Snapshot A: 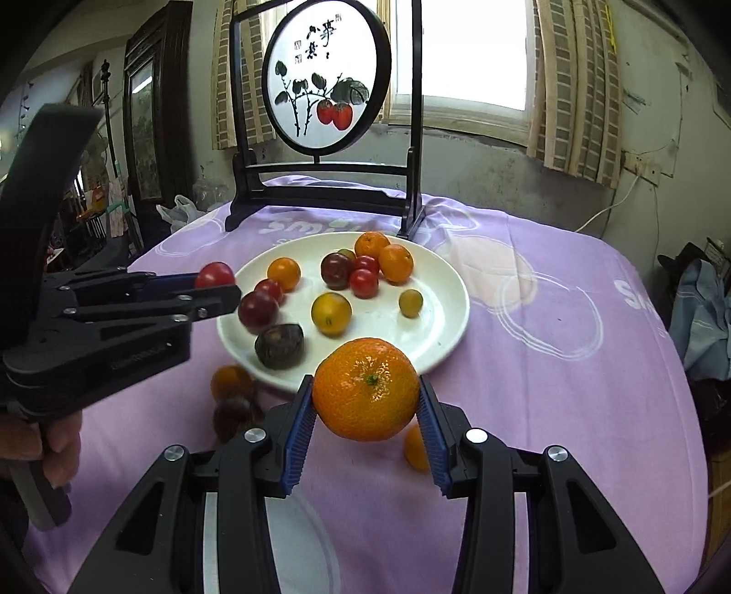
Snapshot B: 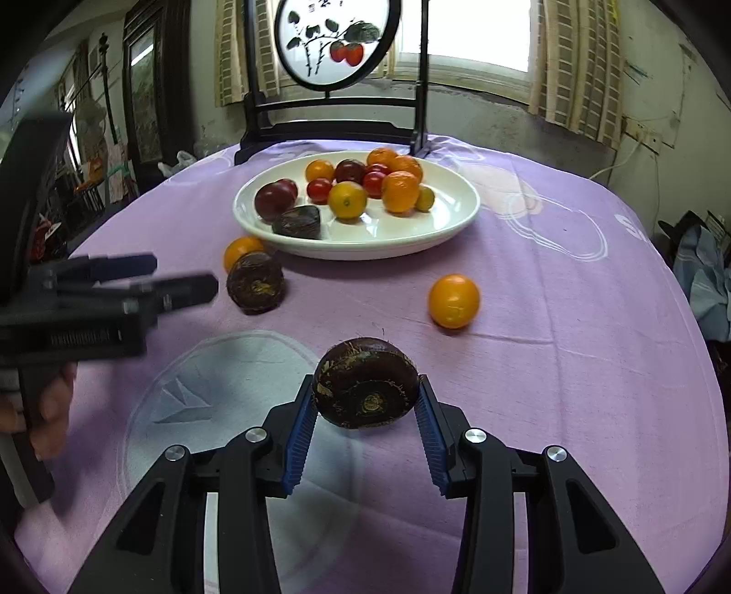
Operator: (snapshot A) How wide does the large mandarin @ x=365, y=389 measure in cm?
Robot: 4.2
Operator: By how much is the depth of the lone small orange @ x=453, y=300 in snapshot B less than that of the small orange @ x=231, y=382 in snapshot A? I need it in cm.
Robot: 2.9
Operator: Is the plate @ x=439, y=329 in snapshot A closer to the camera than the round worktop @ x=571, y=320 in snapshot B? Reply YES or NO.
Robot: NO
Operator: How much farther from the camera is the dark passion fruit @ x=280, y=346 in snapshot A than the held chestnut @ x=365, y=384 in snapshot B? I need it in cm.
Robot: 12.6
